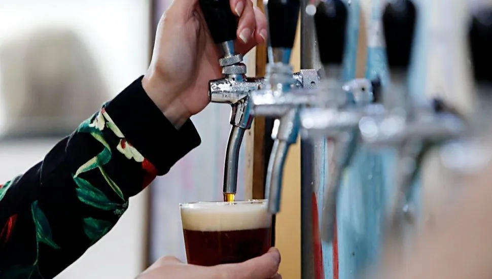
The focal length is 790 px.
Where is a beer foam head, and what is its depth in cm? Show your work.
Location: (225, 215)
Edge pixels: (181, 216), (271, 214)
Span in pixels = √((271 - 181)² + (216 - 214)²) = 90 px
True span ≈ 8.5 cm
Depth = focal length × true span / span in pixels = 790 × 8.5 / 90 = 74.6 cm
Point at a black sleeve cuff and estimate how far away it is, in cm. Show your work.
Location: (151, 128)
Edge pixels: (116, 96), (182, 157)
Span in pixels = √((182 - 116)² + (157 - 96)²) = 90 px
True span ≈ 9.9 cm
Depth = focal length × true span / span in pixels = 790 × 9.9 / 90 = 86.9 cm
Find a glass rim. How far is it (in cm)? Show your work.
Location: (222, 202)
Edge pixels: (179, 204), (267, 200)
Span in pixels = √((267 - 179)² + (204 - 200)²) = 88 px
True span ≈ 8.5 cm
Depth = focal length × true span / span in pixels = 790 × 8.5 / 88 = 76.3 cm
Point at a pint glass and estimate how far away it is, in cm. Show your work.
Location: (225, 231)
Edge pixels: (183, 235), (271, 227)
Span in pixels = √((271 - 183)² + (235 - 227)²) = 88 px
True span ≈ 8.3 cm
Depth = focal length × true span / span in pixels = 790 × 8.3 / 88 = 74.5 cm
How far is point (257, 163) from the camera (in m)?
1.12
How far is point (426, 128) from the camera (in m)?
0.49
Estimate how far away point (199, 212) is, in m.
0.75
